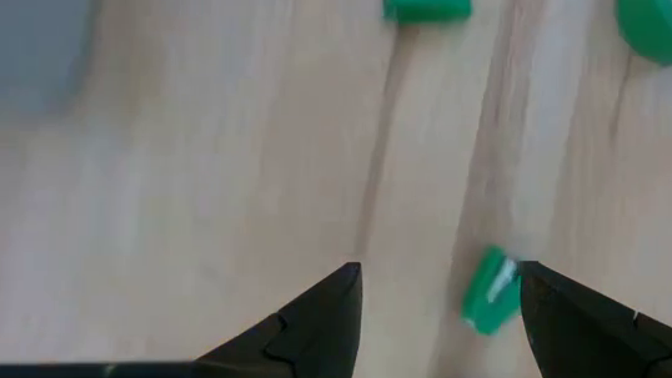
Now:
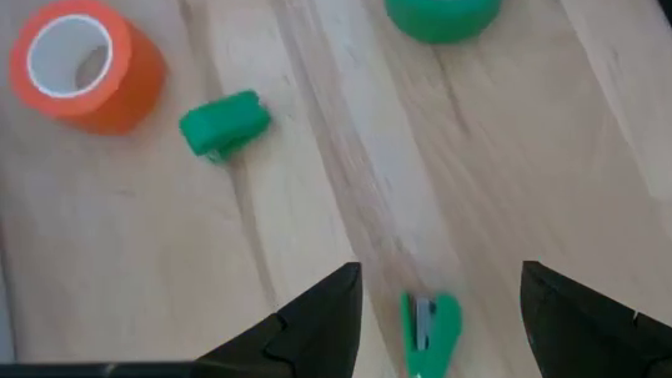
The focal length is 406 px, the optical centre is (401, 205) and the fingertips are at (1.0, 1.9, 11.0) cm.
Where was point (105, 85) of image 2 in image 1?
out of view
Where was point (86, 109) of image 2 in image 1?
out of view
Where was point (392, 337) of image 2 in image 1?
[460, 277]
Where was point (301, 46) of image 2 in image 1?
out of view
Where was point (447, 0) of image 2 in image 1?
out of view
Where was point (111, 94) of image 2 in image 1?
out of view
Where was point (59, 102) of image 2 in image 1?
out of view
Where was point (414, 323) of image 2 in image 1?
[494, 276]
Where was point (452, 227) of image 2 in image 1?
[556, 214]
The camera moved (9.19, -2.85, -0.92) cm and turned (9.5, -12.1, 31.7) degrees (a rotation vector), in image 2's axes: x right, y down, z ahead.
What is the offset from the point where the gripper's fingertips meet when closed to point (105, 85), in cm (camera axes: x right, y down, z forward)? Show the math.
In image 1: out of view, so can't triangulate
Estimated depth ≈ 19.3 cm
Right of the camera ≈ -14.3 cm
Down from the camera ≈ -5.8 cm
Offset = (right, down, depth) - fingertips = (-14.3, -5.8, 19.3) - (1.0, 1.9, 11.0) = (-15.3, -7.7, 8.3) cm
Between the fingers? no
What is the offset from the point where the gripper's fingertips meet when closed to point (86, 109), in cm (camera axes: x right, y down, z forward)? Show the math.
In image 1: out of view, so can't triangulate
Estimated depth ≈ 19.1 cm
Right of the camera ≈ -15.0 cm
Down from the camera ≈ -4.6 cm
Offset = (right, down, depth) - fingertips = (-15.0, -4.6, 19.1) - (1.0, 1.9, 11.0) = (-16.0, -6.5, 8.1) cm
Between the fingers? no
